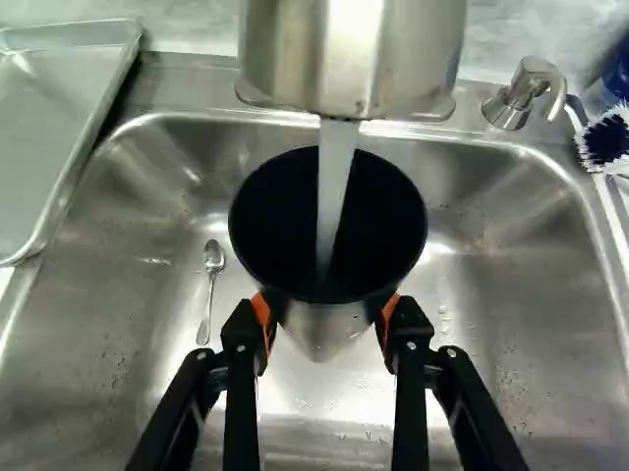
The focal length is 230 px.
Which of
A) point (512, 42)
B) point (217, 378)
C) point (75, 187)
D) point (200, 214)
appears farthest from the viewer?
point (200, 214)

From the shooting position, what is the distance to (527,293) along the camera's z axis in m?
0.31

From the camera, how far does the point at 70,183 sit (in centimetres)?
21.0

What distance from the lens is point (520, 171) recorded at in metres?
0.28

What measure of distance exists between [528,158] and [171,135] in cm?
42.6

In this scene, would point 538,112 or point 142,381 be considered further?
point 142,381

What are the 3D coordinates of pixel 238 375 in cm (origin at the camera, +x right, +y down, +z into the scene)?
(-4.0, 6.0, 10.9)

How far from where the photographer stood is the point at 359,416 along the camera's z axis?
33.7 cm

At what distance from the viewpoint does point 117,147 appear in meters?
0.26

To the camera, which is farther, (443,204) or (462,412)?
(443,204)

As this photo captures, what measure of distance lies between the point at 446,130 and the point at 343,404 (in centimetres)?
39.2

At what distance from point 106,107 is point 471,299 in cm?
55.3

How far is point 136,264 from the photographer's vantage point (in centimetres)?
31.0

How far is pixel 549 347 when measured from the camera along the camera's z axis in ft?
0.87

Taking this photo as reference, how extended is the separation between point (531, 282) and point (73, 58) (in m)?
0.67

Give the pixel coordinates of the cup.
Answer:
(266, 231)

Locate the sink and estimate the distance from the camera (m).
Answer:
(491, 294), 0.372 m

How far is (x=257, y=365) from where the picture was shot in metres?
0.13

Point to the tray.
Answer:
(50, 127)

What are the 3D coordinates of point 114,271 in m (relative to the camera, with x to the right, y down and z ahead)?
(-0.249, 0.031, 0.277)

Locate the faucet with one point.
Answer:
[354, 60]
